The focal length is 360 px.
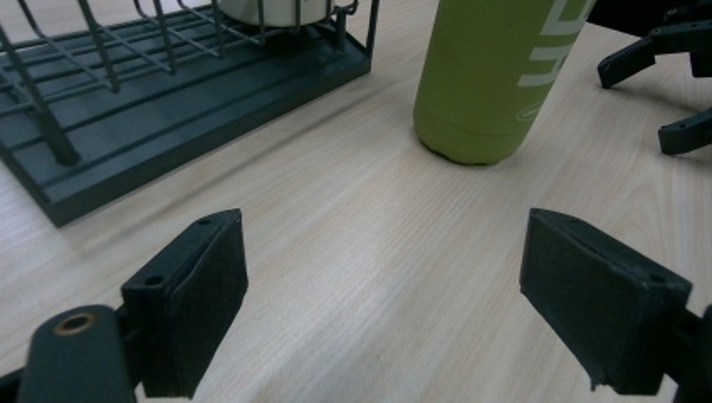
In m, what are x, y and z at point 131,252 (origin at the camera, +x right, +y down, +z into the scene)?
(-0.095, 0.022, 0.155)

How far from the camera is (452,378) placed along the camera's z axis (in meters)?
0.131

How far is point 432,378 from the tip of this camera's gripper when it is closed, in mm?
63

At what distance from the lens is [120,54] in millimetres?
206

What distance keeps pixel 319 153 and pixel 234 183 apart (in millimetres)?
52

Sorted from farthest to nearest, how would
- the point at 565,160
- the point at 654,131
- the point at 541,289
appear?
the point at 654,131 > the point at 565,160 > the point at 541,289

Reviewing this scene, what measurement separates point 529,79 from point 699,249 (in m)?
0.127

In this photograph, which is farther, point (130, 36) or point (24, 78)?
point (130, 36)

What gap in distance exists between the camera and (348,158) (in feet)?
0.696

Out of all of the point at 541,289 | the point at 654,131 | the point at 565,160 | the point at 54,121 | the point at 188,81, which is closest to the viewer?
the point at 541,289

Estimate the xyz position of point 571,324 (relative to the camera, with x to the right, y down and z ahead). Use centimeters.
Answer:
(4.6, 2.6, 7.6)

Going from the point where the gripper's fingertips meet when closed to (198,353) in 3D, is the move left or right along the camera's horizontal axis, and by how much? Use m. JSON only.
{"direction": "left", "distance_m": 0.041}

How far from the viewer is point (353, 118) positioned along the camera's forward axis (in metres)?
0.243

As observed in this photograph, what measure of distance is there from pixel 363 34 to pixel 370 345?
0.306 m

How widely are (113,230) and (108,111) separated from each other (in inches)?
2.51

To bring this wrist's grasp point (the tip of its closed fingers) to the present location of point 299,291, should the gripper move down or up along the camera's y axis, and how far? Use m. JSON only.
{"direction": "down", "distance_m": 0.031}

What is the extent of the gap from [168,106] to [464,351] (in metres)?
0.188

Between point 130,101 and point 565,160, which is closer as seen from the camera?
point 130,101

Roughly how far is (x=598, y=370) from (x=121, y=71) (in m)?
0.241

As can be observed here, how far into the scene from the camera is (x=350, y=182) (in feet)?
0.651

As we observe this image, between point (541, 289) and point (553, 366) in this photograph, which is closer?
point (541, 289)

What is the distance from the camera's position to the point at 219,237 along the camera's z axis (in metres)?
0.078

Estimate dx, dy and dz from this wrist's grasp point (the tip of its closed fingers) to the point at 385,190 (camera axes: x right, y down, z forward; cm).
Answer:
(0.6, -1.2, 8.4)

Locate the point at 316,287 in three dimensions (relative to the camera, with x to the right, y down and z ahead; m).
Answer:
(-0.016, 0.036, 0.151)

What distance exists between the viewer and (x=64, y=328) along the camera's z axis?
0.188 feet

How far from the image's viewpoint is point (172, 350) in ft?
0.205

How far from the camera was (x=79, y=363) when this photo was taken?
0.049 m
